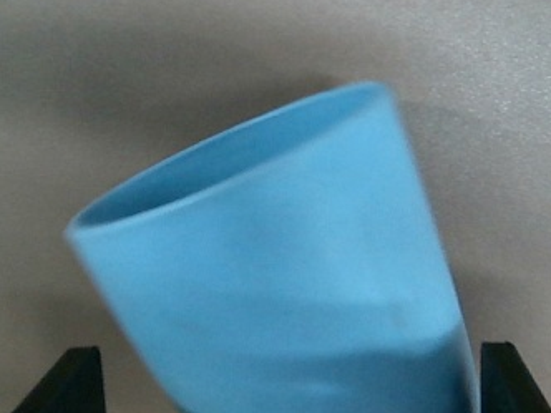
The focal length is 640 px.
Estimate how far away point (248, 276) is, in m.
0.118
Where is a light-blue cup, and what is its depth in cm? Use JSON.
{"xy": [271, 269], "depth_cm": 11.8}
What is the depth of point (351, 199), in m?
0.123
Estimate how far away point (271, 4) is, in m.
0.178
